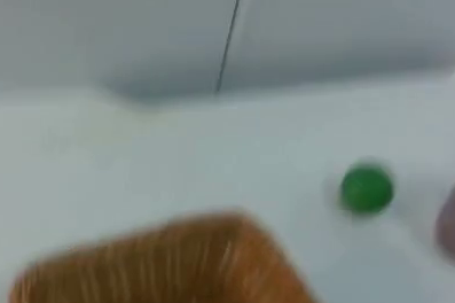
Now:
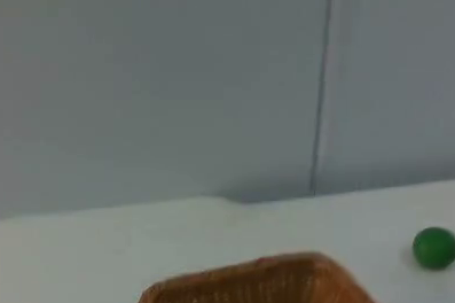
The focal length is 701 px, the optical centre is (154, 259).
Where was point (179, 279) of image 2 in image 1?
[64, 254]
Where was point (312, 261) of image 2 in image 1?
[234, 226]
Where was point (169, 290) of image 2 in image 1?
[50, 277]
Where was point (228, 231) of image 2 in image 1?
[118, 152]
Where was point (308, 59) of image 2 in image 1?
out of view
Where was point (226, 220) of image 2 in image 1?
[114, 136]
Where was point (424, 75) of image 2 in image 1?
out of view
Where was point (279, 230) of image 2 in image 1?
[180, 152]
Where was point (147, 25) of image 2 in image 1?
out of view
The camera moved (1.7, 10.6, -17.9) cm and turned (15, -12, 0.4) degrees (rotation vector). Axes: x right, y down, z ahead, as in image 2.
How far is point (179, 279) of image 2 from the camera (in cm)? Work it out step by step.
Same point in image 1: (64, 254)
Lens distortion: small
Corrected for the turn = (64, 254) rotated by (-15, 12, -0.4) degrees = (212, 442)
Shift in y = 442 - 279 = 163 px
Pixels from centre = 442 - 259 = 183 px
Depth = (focal length * move down - pixels from centre * move ahead) / shift = (701 * 10.6 - 183 * (-17.9)) / 163 = (7430.6 - (-3275.7)) / 163 = 10706.3 / 163 = 65.7 cm
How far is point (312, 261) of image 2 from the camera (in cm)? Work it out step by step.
Same point in image 1: (234, 226)
Lens distortion: small
Corrected for the turn = (234, 226) rotated by (-15, 12, -0.4) degrees = (394, 414)
Shift in y = 414 - 261 = 153 px
Pixels from centre = 414 - 259 = 155 px
Depth = (focal length * move down - pixels from centre * move ahead) / shift = (701 * 10.6 - 155 * (-17.9)) / 153 = (7430.6 - (-2774.5)) / 153 = 10205.1 / 153 = 66.7 cm
